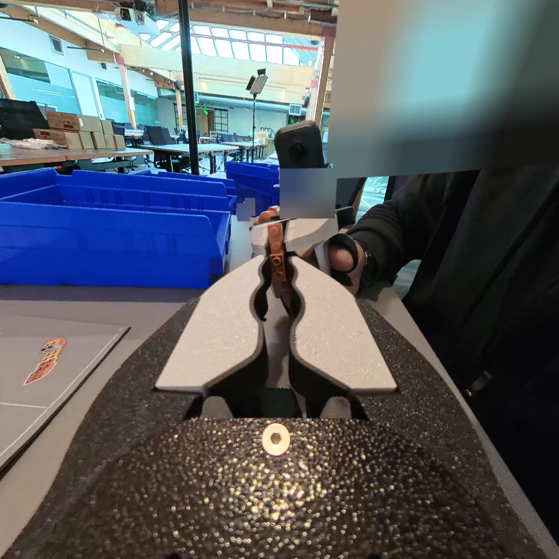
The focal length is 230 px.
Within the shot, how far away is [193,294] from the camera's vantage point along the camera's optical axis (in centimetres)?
29.9

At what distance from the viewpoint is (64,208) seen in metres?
0.231

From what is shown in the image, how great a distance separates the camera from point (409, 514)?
40mm

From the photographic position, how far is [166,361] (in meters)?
0.069

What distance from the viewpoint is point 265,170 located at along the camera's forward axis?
743 millimetres

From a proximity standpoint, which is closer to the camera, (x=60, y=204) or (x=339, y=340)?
(x=339, y=340)

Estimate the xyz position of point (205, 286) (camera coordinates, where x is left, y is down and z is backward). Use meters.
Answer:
(0.098, 0.010, -0.310)

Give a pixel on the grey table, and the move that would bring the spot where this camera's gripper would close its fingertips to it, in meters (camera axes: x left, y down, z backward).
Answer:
[90,305], offset (0.210, 0.040, -0.119)

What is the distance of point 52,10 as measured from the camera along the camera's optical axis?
4.582 meters

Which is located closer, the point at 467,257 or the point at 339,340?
the point at 339,340

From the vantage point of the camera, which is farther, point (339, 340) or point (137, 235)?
point (137, 235)

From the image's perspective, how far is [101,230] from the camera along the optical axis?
24.8cm

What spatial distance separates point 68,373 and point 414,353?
9.72 inches

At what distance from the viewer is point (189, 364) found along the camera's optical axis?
68mm

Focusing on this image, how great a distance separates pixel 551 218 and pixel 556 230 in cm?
1.0

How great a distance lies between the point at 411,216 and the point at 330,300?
339 mm

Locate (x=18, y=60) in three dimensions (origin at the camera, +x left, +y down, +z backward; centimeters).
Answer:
(517.0, -433.4, -464.6)

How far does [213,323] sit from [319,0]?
5.917 metres
